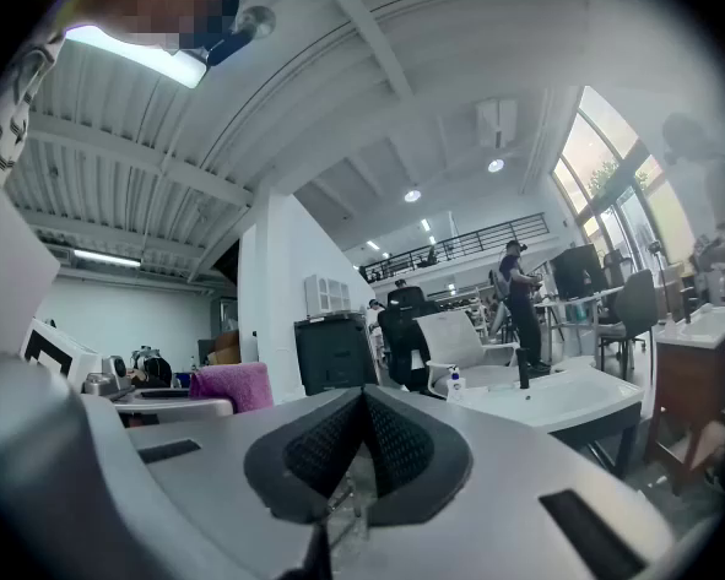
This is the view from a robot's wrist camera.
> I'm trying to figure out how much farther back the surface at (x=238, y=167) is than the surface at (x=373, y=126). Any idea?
0.30 metres
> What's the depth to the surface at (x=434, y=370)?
1.12 metres
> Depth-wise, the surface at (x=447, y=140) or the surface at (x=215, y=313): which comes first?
the surface at (x=215, y=313)
